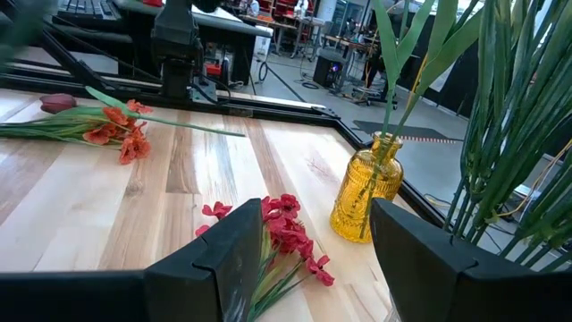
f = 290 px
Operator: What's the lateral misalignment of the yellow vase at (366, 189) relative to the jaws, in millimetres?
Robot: 74 mm right
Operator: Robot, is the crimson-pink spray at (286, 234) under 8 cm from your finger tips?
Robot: no
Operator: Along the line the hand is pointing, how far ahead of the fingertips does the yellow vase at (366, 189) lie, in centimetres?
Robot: 20.3 cm
